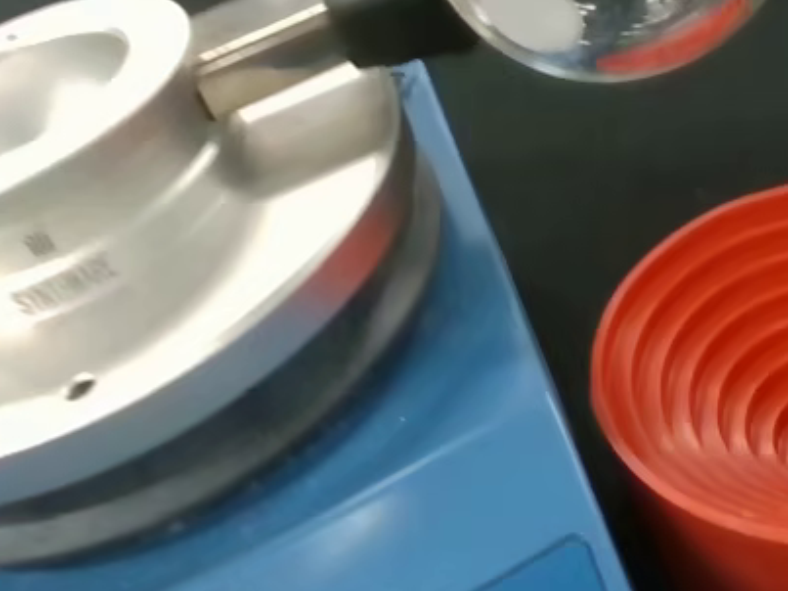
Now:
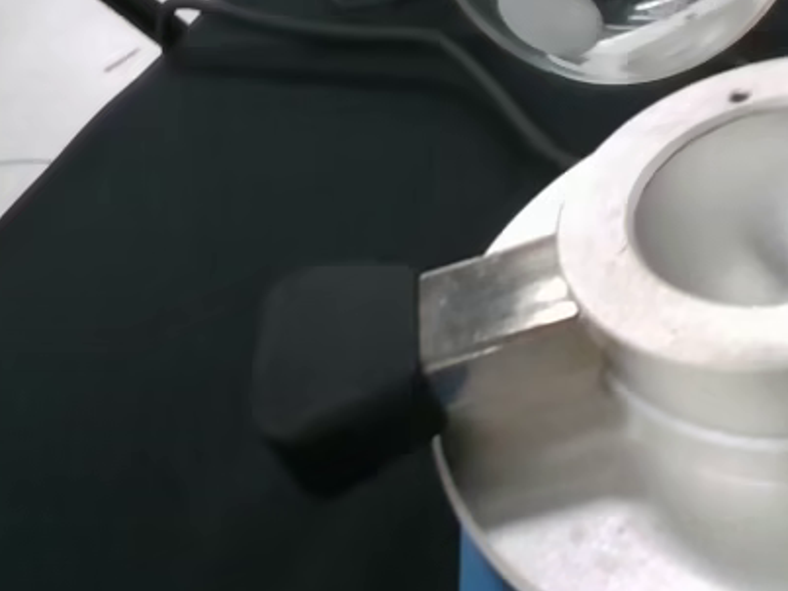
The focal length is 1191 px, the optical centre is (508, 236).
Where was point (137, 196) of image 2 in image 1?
out of view
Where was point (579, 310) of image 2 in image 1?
out of view
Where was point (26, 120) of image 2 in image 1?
out of view
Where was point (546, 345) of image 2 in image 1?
out of view
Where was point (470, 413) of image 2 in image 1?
out of view
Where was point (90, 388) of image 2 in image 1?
out of view
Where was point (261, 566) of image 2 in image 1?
out of view
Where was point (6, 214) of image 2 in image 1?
out of view
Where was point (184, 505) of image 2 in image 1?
out of view
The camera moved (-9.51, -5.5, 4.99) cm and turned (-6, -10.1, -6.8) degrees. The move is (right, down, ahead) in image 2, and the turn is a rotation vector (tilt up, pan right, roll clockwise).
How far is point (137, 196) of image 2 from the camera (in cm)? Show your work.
In image 1: out of view, so can't triangulate
Depth ≈ 50.2 cm
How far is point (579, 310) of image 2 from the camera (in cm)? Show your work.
In image 1: out of view, so can't triangulate
Depth ≈ 19.4 cm
